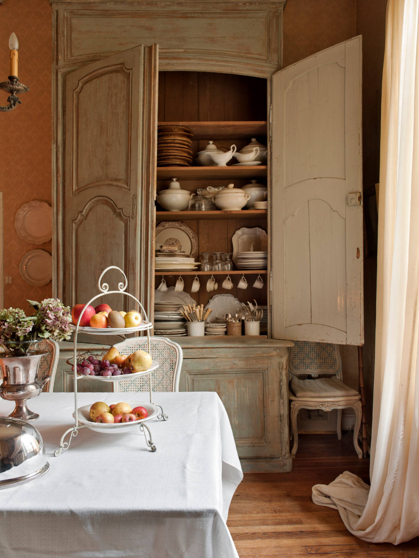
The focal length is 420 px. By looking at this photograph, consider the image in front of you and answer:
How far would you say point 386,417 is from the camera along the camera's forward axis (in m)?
1.87

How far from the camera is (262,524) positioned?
2031 mm

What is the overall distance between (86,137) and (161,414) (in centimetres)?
191

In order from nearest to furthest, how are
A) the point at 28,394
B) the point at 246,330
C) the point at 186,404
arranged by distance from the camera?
1. the point at 28,394
2. the point at 186,404
3. the point at 246,330

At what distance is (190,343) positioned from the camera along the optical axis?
8.73 ft

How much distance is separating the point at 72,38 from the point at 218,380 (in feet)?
7.89

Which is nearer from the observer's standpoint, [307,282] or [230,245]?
[307,282]

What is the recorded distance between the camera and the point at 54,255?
2.71 metres

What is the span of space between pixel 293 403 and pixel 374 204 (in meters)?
1.45

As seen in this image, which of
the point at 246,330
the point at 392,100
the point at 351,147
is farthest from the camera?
the point at 246,330

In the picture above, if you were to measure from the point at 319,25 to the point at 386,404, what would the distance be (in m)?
2.92

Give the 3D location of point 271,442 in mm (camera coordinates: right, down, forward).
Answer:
(383, 1010, 2602)

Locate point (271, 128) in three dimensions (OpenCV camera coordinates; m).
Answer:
(0.42, -1.00, 2.81)

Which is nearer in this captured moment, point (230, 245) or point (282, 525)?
point (282, 525)

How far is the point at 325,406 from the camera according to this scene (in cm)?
267

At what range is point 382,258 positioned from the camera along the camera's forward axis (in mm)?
2053

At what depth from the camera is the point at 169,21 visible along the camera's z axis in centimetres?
277

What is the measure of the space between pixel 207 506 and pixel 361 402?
212 cm

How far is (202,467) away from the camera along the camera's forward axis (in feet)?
3.66

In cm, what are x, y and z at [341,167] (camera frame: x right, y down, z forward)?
(79, -67, 252)

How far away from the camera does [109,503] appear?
3.09 ft

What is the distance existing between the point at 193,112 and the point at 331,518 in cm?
289

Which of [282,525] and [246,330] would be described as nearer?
[282,525]
